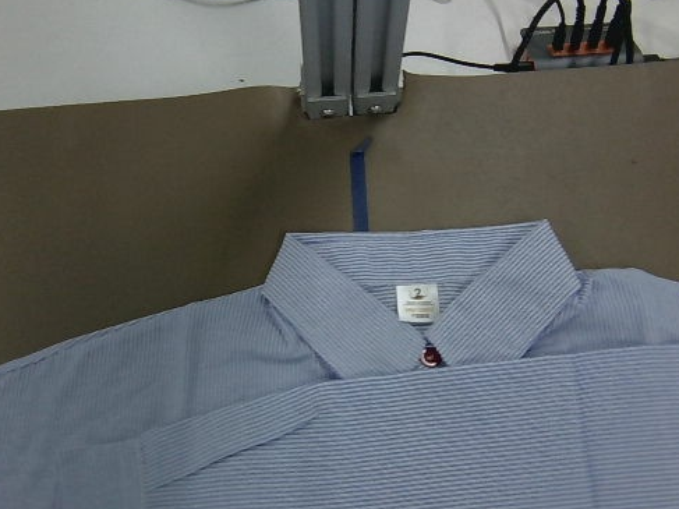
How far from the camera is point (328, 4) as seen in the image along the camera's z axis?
35.2 centimetres

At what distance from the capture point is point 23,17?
0.625 m

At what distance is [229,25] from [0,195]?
288 mm

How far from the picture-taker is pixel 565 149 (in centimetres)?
44.2

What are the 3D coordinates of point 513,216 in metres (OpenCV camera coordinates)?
(0.113, -0.025, 0.424)

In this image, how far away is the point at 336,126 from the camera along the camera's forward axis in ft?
1.464

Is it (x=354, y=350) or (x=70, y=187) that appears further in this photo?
(x=70, y=187)

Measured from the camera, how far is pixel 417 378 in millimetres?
382

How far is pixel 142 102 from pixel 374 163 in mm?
173

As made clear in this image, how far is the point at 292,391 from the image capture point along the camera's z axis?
0.381 meters

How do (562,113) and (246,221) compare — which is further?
(562,113)

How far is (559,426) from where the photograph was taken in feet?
1.225

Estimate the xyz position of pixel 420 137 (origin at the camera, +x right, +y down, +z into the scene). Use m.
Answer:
(0.056, -0.081, 0.445)

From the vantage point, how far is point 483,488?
0.357 metres

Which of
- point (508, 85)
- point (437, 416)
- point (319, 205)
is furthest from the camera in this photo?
point (508, 85)

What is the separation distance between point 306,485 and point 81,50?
46.9 cm

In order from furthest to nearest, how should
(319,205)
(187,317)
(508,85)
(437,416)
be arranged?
(508,85) → (319,205) → (187,317) → (437,416)

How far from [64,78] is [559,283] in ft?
1.561

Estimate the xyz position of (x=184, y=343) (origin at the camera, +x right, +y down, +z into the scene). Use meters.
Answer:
(-0.095, 0.055, 0.392)

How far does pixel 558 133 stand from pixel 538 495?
9.33 inches

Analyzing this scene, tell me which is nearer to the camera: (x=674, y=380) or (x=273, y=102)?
(x=674, y=380)

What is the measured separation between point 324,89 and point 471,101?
10.9cm

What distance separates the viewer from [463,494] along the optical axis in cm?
35.4
